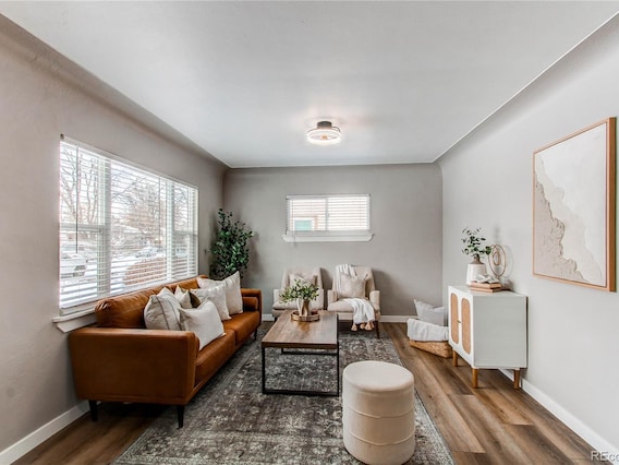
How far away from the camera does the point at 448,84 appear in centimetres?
240

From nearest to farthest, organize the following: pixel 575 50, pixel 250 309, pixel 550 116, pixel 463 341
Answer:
pixel 575 50
pixel 550 116
pixel 463 341
pixel 250 309

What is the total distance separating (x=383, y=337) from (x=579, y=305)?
2471mm

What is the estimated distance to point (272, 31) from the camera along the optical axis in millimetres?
1773

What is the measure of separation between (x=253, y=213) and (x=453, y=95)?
3.56 metres

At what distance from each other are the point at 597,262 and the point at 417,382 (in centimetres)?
177

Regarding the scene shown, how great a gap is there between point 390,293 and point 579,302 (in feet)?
9.83

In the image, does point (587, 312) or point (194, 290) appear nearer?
point (587, 312)

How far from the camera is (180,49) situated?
1945mm

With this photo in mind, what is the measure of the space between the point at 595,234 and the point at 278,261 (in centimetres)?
404

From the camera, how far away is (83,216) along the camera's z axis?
100 inches

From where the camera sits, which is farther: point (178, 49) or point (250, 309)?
point (250, 309)

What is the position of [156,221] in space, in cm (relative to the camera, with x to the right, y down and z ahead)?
(-171, -13, 361)

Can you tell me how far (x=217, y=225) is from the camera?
5160 mm

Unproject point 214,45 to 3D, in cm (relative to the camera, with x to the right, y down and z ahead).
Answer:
(-56, -110, 190)

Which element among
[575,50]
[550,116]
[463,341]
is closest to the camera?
[575,50]

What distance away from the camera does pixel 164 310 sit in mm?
2589

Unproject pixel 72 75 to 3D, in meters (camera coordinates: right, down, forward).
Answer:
(-1.68, -1.11, 2.29)

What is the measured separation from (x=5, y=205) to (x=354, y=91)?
2.44 meters

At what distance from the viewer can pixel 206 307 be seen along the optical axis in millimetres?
2952

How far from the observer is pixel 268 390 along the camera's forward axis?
2.81 m

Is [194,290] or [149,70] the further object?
[194,290]

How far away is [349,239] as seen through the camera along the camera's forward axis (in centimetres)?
518
